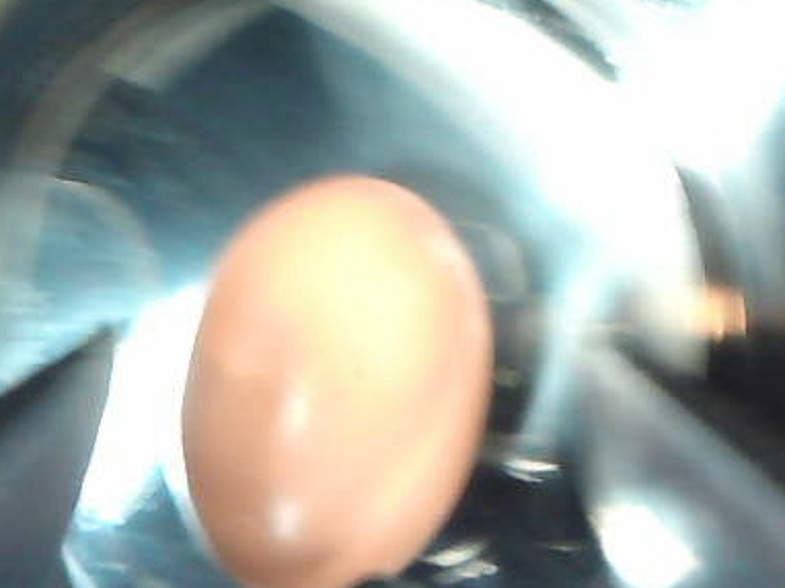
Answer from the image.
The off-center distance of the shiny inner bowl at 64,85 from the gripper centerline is six centimetres left.
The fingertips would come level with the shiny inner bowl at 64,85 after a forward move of six centimetres.
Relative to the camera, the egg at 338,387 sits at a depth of twelve centimetres.
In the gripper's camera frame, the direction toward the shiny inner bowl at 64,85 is up.
